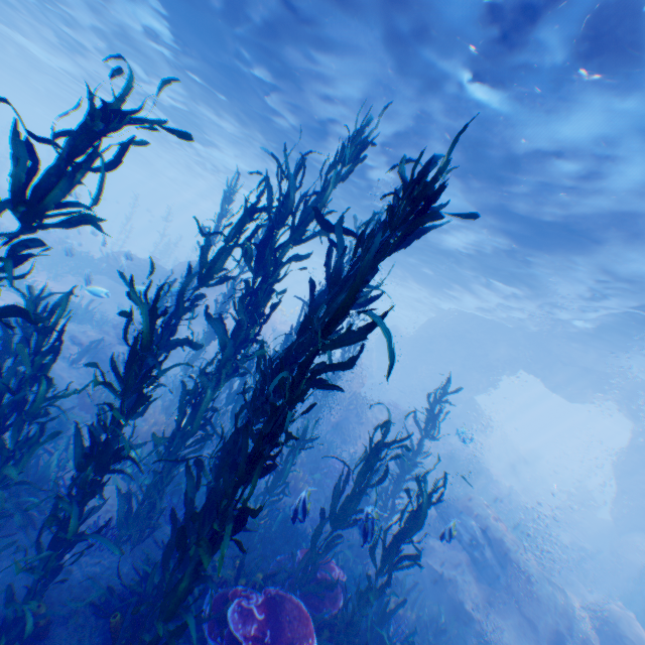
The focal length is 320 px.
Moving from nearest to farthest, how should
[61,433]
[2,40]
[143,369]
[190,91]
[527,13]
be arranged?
1. [143,369]
2. [527,13]
3. [61,433]
4. [190,91]
5. [2,40]

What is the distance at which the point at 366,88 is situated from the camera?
388 inches

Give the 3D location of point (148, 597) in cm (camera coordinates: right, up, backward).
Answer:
(-235, -371, -435)

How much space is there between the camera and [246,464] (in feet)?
11.2

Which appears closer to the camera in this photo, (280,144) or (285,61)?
(285,61)

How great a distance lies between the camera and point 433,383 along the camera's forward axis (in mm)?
32344

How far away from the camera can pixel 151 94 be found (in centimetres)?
1959

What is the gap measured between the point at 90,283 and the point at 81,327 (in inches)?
208

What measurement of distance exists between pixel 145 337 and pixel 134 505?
5.37 meters

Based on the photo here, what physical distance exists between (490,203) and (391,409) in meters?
11.6

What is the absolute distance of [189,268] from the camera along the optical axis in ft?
17.1

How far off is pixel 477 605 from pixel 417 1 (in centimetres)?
1594

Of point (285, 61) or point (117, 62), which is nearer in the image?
point (285, 61)

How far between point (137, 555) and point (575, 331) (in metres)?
25.3

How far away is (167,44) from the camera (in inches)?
524

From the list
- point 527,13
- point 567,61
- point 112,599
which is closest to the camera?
point 112,599

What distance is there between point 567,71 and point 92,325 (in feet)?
64.9

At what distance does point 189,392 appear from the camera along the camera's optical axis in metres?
5.30

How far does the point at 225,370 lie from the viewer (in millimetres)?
5438

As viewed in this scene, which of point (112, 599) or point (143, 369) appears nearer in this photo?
point (143, 369)

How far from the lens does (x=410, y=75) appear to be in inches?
336

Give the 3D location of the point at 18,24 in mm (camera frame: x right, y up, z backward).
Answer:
(-18785, 18411, -19938)

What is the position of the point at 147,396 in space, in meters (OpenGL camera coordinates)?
(-2.15, -0.91, -3.96)
